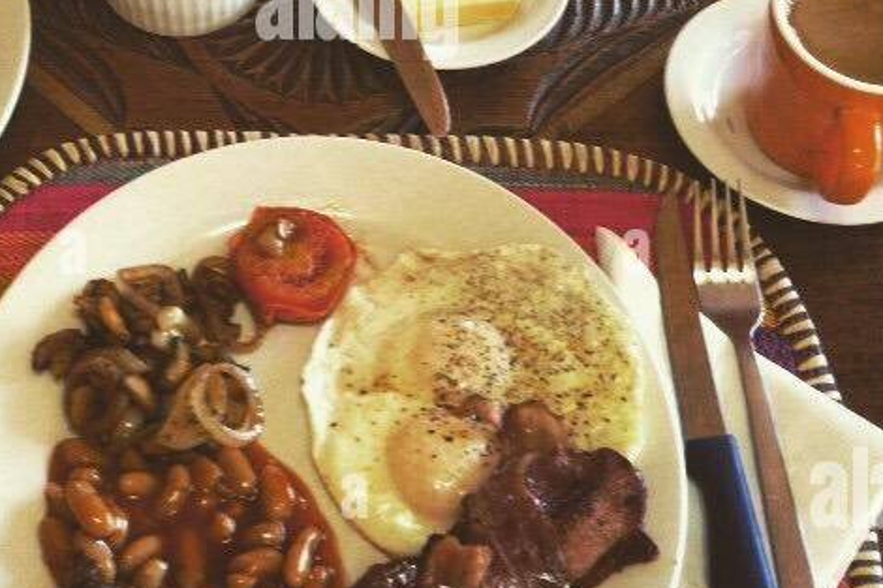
Would you say the knife with blue handle @ <711, 438> is behind the surface at <348, 6>, depth-wise, from the camera's view? Answer: no
Estimate the real-world distance between the knife with blue handle @ <711, 438> and the striped woven placemat @ <74, 185>. Give it in cm. Answer: 27.1 cm
Does the striped woven placemat @ <74, 185> sit beyond the 40 cm mark from the camera? Answer: yes
So how far is the silver fork @ <739, 324> from the white napkin @ <806, 438> in cm? Answer: 5.1 cm
What's the distance from my viewpoint to the white dinner plate @ <190, 232> in cm? Answer: 72.0 cm
Say the depth of the surface at <70, 72>. Give it in cm. Answer: 78.2 cm
The white napkin @ <806, 438> is how far from the camera in cm? Answer: 68.1 cm
What's the range from the camera to the silver fork @ <739, 324> in cm? Answer: 70.7 cm
